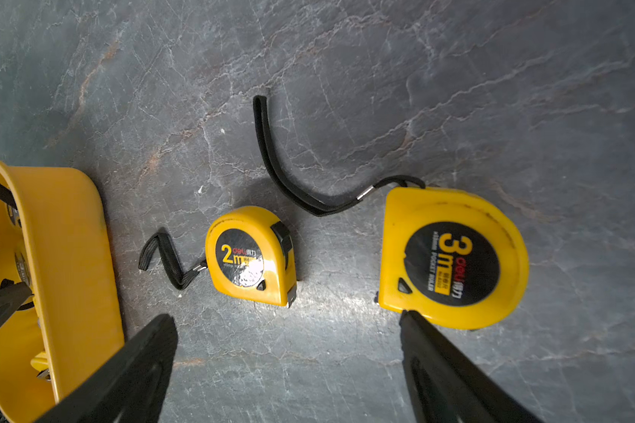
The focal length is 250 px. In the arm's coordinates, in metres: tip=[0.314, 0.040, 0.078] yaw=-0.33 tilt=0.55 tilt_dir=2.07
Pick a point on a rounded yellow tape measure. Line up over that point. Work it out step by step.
Rounded yellow tape measure: at (455, 260)
Going straight down, the gripper lands at: (334, 264)
Offset right in the picture ≈ 0.060 m
Offset up in the picture ≈ 0.020 m
Picture right, in the arm's axes = (cos(yaw), sin(yaw)) = (cos(-0.33), sin(-0.33)) = (0.946, -0.324)
Picture up, in the arm's axes = (-sin(yaw), cos(yaw)) = (0.324, 0.946)
Move = offset right · picture right + offset up · picture up = 0.060 · (0.946, -0.324) + 0.020 · (0.324, 0.946) = (0.063, -0.001) m
New position = tip + move = (0.314, 0.040) + (0.063, -0.001) = (0.377, 0.039) m
Distance to move = √(0.063² + (-0.001)²) = 0.063 m
Already lined up (within 0.02 m)? 0.063 ≥ 0.02, so no
